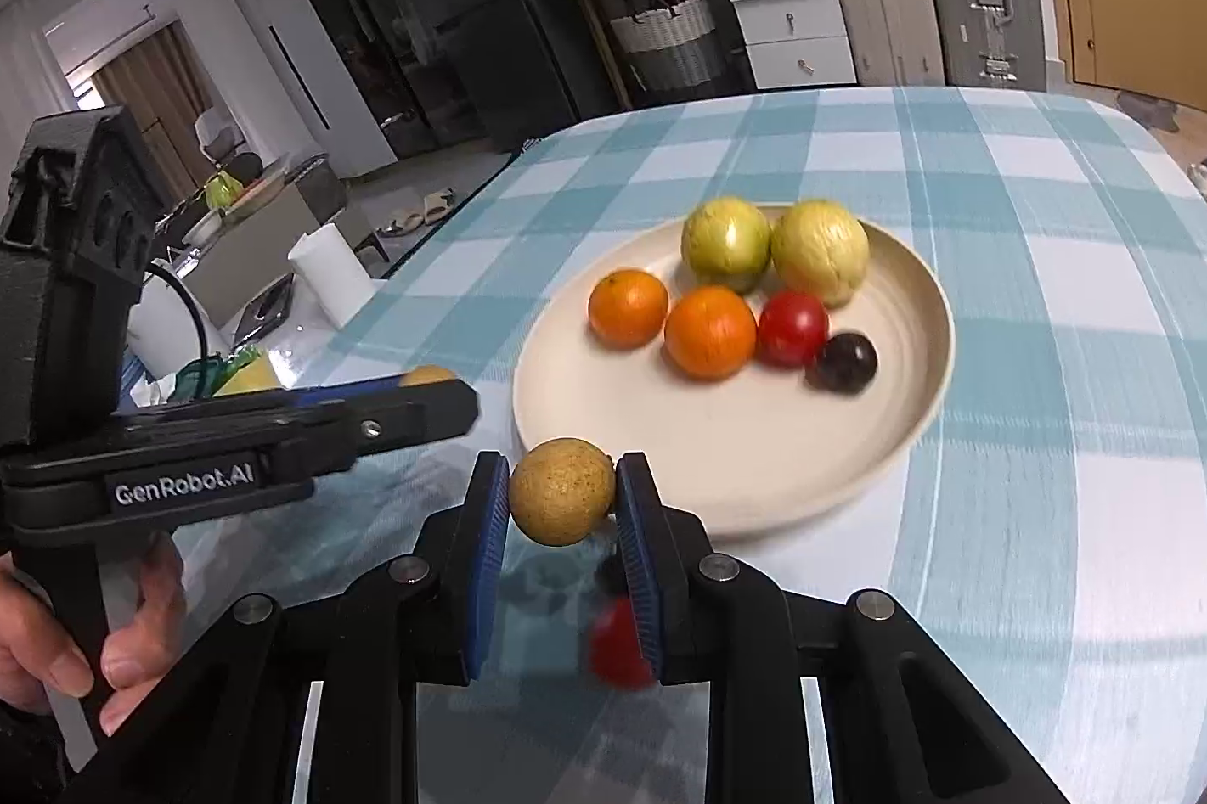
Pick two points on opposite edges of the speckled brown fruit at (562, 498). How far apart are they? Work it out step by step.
Real size ≈ 2.5 cm
Edges: (562, 437), (562, 546)
Size in the image = 546 - 437 = 109 px
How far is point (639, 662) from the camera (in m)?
0.130
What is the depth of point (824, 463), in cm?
17.3
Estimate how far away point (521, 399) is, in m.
0.231
